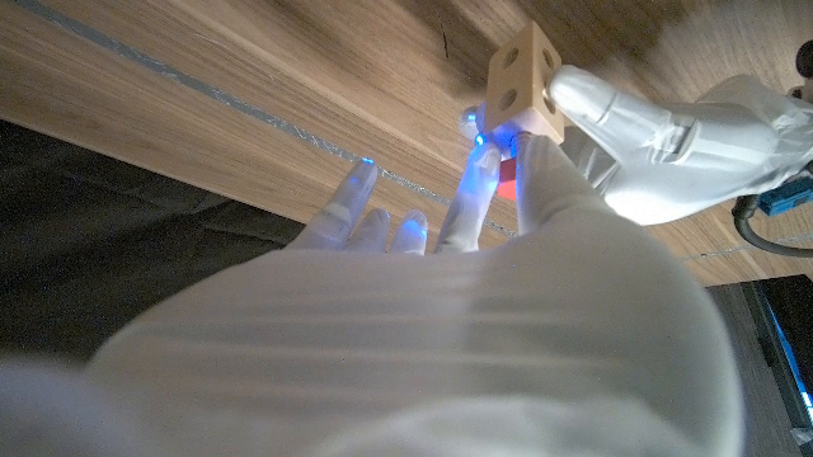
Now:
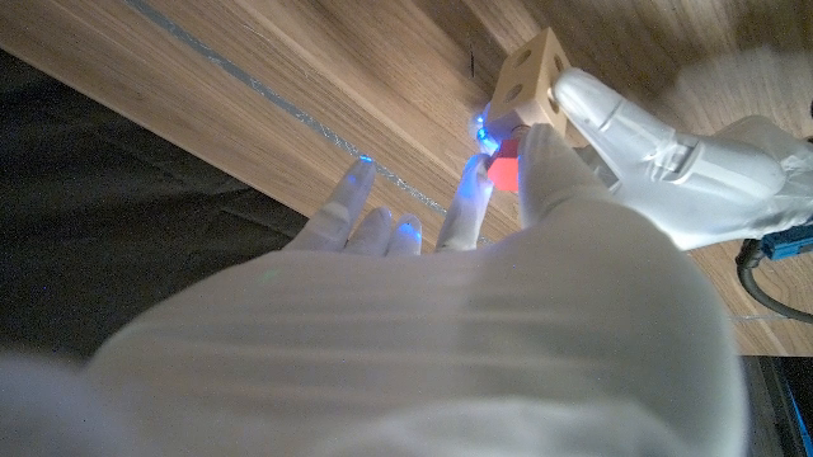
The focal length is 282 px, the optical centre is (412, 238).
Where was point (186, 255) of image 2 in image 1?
[177, 281]
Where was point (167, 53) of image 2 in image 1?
[115, 74]
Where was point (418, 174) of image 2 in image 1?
[402, 162]
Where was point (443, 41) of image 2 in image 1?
[413, 24]
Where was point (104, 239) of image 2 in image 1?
[88, 279]
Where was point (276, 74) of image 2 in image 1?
[239, 81]
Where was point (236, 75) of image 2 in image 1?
[196, 88]
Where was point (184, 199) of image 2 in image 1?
[164, 224]
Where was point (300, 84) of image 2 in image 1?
[267, 88]
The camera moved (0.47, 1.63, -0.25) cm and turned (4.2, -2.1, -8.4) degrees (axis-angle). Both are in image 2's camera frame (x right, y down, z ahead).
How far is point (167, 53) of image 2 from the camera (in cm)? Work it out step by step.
Match in image 1: (115, 74)
Lens distortion: small, but non-square pixels can throw off triangulation
Depth: about 33.9 cm
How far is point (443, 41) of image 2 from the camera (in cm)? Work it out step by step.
Match in image 1: (413, 24)
Lens distortion: small, but non-square pixels can throw off triangulation
Depth: about 25.5 cm
